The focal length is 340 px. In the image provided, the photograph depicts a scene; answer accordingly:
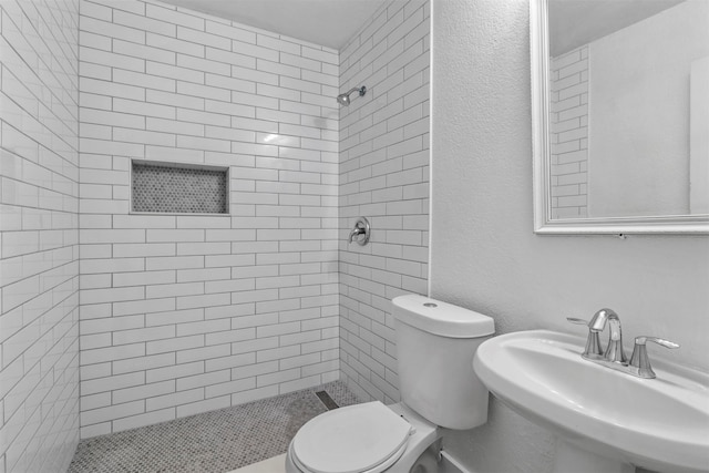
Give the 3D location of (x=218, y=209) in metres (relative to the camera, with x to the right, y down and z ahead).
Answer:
(-0.88, -0.17, 2.20)

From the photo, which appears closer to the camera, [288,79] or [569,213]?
[569,213]

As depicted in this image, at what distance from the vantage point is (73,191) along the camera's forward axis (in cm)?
167

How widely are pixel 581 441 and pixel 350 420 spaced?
0.78 metres

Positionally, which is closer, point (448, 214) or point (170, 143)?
point (448, 214)

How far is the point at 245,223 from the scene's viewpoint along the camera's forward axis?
2.17 m

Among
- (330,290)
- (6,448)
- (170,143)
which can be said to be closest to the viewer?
(6,448)

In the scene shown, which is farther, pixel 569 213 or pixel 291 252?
pixel 291 252

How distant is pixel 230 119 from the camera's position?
2.12m

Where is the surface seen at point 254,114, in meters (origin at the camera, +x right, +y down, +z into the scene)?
(-0.64, -0.78, 2.18)

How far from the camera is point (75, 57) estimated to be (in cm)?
171

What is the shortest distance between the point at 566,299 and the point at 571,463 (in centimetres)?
46

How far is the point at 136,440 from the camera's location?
1.82 meters

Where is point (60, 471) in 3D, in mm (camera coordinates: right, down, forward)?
(-1263, 1008, 1462)

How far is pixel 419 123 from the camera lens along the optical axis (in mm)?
1689

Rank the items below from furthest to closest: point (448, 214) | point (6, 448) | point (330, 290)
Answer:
point (330, 290), point (448, 214), point (6, 448)

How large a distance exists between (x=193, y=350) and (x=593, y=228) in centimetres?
210

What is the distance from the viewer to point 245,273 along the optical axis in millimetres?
2174

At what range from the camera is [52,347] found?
4.34ft

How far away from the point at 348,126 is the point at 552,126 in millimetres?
1441

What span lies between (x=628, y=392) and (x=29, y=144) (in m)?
1.84

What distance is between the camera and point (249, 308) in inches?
86.3

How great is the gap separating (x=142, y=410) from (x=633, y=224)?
2429 millimetres
